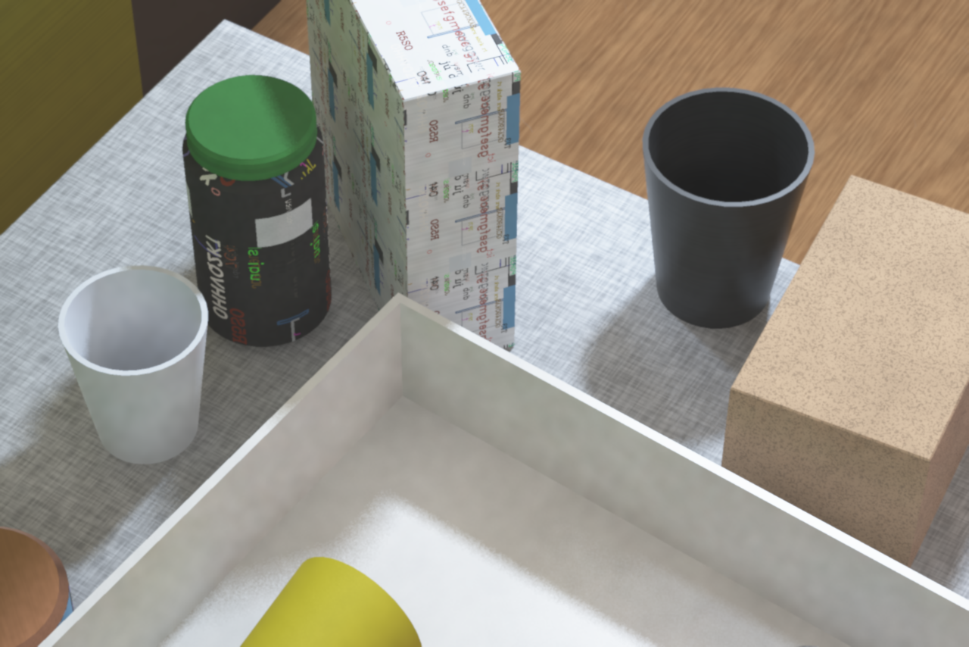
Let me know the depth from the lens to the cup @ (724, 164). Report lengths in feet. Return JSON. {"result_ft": 4.5}
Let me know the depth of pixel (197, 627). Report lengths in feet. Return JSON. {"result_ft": 4.1}
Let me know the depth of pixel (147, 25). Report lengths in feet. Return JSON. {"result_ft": 8.9}
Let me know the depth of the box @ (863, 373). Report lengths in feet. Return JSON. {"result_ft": 4.0}
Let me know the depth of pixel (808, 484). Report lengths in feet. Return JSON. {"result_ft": 4.1}
